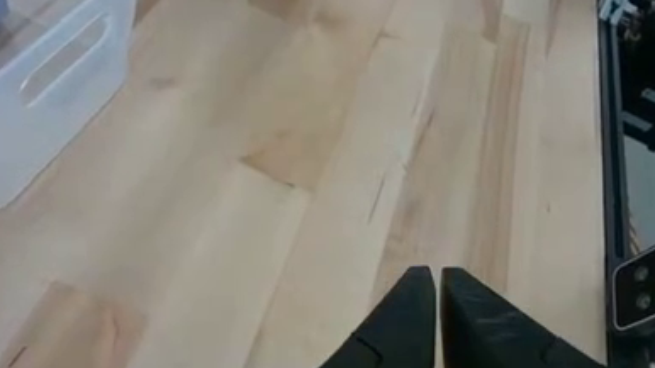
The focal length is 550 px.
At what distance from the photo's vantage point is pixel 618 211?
36.2 cm

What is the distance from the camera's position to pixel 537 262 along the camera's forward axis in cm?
32.3

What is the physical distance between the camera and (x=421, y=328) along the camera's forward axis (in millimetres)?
76

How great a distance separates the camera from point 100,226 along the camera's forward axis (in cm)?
26.5

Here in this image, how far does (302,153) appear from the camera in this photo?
0.319 m

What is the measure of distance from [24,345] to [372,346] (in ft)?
0.681

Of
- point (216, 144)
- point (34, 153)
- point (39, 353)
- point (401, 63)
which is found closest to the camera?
point (39, 353)

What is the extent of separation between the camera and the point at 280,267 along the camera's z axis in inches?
10.91

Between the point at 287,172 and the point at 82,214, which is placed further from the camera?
the point at 287,172

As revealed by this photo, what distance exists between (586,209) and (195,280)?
0.843 feet

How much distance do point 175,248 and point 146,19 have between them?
15.1cm

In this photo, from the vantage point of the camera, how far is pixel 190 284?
0.261m

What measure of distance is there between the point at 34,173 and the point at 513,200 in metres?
0.266

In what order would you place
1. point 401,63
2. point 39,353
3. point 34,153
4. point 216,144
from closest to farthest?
point 39,353
point 34,153
point 216,144
point 401,63

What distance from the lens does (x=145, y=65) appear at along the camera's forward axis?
32.2 centimetres

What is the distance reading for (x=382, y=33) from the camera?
396 mm

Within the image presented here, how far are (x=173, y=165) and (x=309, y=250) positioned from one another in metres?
0.082

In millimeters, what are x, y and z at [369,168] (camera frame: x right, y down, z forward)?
(25, -9, 326)

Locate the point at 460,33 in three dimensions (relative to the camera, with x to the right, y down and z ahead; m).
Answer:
(0.105, -0.118, 0.424)

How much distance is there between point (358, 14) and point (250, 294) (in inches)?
8.98

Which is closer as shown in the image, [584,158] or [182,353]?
[182,353]

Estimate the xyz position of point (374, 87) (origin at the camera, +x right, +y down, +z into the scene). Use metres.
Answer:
(0.032, -0.064, 0.363)

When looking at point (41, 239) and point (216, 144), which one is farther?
point (216, 144)
